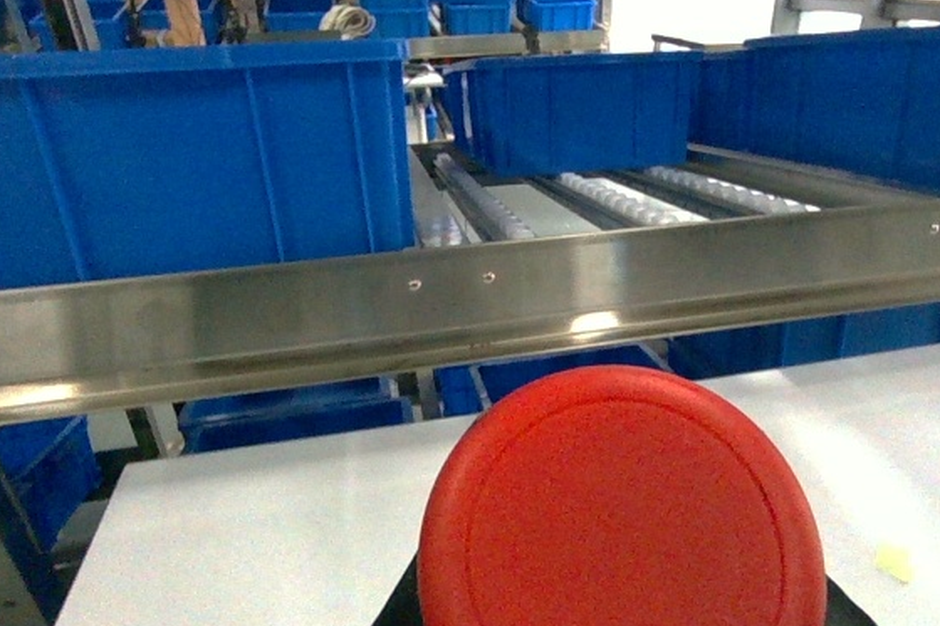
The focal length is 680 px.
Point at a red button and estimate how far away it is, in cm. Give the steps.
Pixel: (626, 556)
Opposite edges: (420, 540), (819, 540)
Size in pixels = 819 - 420 = 399 px
Actual size ≈ 3.9 cm
Depth = focal length · actual size / size in pixels = 680 · 3.9 / 399 = 6.6 cm
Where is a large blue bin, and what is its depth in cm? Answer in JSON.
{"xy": [180, 161], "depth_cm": 46.4}
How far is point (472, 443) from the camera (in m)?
0.069
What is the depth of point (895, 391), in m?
0.658
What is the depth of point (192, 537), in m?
0.495
